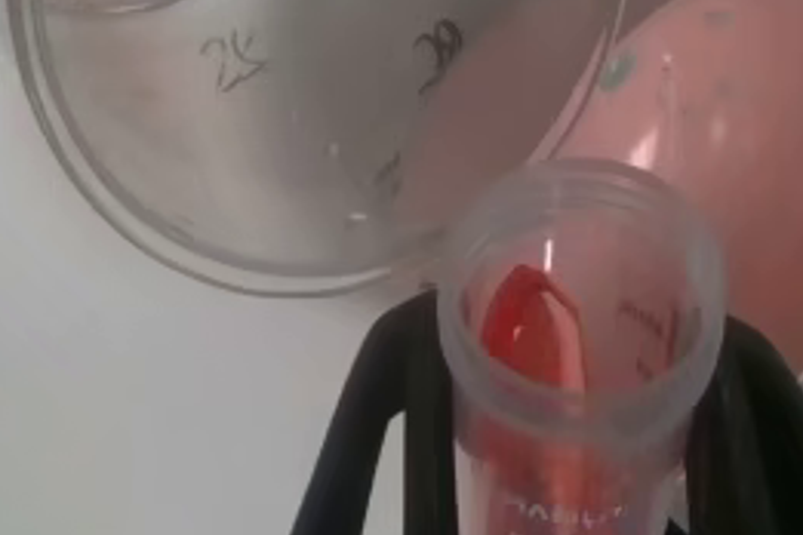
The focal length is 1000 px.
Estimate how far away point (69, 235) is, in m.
0.224
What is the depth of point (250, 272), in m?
0.258
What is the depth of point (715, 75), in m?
0.282
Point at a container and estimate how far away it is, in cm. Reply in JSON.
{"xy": [312, 109], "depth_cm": 24.1}
